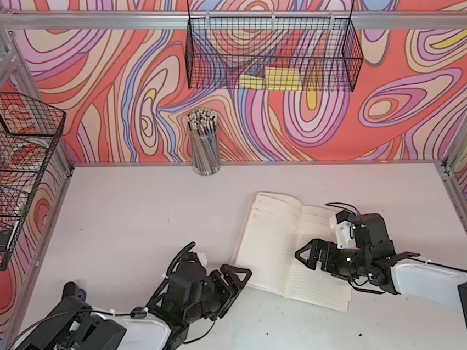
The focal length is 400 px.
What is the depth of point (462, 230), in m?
1.082
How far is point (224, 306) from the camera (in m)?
0.819
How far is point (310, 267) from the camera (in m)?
0.854
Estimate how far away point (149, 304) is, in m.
0.755
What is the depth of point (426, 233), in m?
1.073
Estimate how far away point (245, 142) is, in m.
1.214
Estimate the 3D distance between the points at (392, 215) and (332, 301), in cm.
33.3
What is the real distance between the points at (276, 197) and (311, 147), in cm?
24.4
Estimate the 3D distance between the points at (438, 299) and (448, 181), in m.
0.734
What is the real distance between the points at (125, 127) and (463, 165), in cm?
101.1
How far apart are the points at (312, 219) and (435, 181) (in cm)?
43.0
